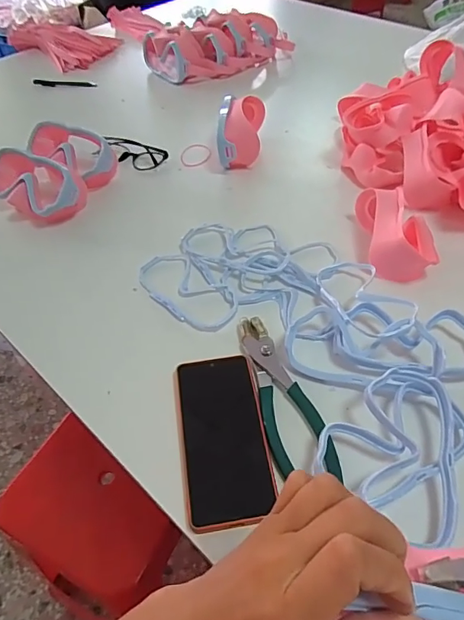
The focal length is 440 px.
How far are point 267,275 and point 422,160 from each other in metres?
0.273

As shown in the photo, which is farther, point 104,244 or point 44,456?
point 44,456

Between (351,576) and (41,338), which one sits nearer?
(351,576)

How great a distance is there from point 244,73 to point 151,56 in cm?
20.9

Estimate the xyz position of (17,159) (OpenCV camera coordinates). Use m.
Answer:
(-0.324, -0.227, 0.670)

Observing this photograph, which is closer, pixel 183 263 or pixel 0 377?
pixel 183 263

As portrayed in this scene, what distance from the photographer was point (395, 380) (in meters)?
0.426

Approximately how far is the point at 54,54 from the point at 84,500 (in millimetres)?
999

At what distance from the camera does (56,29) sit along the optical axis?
113.9cm

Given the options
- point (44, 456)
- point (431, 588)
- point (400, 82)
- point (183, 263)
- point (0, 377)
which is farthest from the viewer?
point (0, 377)

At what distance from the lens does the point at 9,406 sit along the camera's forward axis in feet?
4.357

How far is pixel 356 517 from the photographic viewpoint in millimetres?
191

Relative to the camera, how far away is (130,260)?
25.29 inches

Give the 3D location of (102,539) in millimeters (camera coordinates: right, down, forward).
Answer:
(-186, 328, 637)

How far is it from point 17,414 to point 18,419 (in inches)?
0.78

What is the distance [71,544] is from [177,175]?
0.579 metres

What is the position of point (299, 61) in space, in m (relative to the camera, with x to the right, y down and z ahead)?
(0.157, -0.580, 1.039)

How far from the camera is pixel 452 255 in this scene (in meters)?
0.601

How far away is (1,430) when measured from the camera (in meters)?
1.287

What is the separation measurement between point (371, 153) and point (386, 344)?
33.8cm

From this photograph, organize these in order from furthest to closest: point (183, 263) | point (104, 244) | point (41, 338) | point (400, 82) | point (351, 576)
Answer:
point (400, 82) → point (104, 244) → point (183, 263) → point (41, 338) → point (351, 576)

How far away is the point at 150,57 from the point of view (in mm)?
982

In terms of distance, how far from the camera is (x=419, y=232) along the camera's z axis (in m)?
0.551
